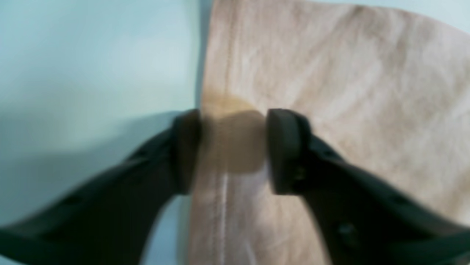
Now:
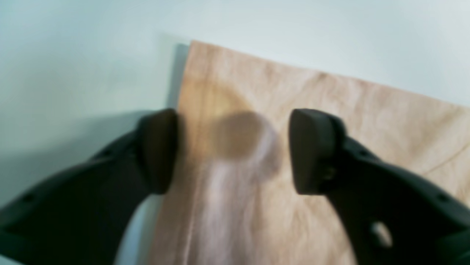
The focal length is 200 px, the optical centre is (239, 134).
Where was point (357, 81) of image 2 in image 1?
[399, 12]
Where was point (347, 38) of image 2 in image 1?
out of view
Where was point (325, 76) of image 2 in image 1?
[361, 9]
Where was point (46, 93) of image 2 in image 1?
[92, 54]
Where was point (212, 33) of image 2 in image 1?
out of view
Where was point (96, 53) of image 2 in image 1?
[128, 13]
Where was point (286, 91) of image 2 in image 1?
[317, 31]
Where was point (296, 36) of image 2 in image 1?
out of view
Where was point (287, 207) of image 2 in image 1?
hidden
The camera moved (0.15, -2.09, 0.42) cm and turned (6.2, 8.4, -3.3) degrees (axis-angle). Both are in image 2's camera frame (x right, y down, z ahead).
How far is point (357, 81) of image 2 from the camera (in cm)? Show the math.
Same point in image 1: (399, 12)
Lens distortion: small
Without the rotation = (399, 12) rotated by (-6.2, -8.4, 3.3) degrees = (354, 57)
Disparity in y = 57 - 81 = -24 px
Pixels from centre = 57 - 134 = -77 px
Depth = (focal length * move down - pixels from centre * move ahead) / disparity = (200 * (-2.09) - (-77) * 0.42) / (-24) = (-418 - (-32.34)) / (-24) = -385.66 / (-24) = 16.1 cm
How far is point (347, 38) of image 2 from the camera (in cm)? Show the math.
Same point in image 1: out of view, so can't triangulate
Depth by eye: about 16.6 cm
